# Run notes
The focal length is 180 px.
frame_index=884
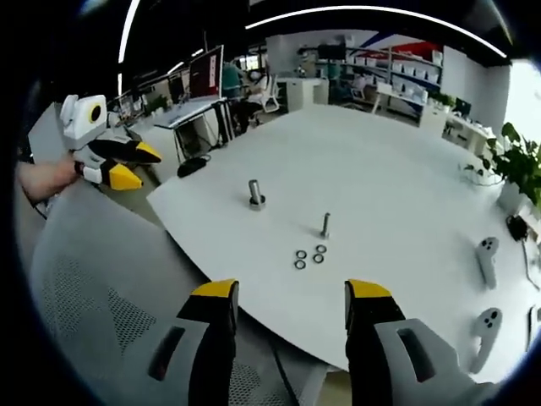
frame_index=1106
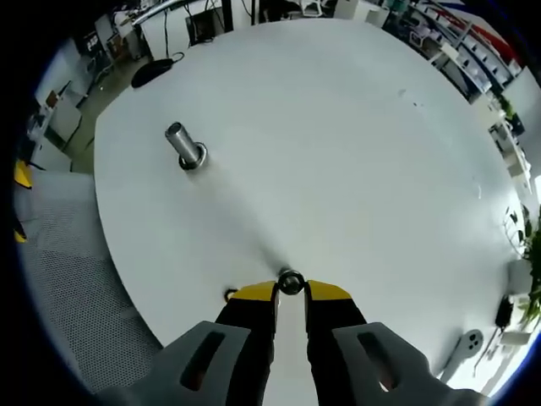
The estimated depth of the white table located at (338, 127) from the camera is 21.6cm.
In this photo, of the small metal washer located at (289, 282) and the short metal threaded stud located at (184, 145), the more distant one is the short metal threaded stud.
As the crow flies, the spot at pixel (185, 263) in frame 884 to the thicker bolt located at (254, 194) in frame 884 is 19.9cm.
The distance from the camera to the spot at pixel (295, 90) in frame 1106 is 23.1cm.
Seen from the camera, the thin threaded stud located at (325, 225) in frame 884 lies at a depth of 29.4cm.
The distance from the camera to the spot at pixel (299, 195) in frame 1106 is 18.5cm.
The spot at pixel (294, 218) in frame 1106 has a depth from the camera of 17.8cm.
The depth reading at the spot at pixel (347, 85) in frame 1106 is 24.8cm.
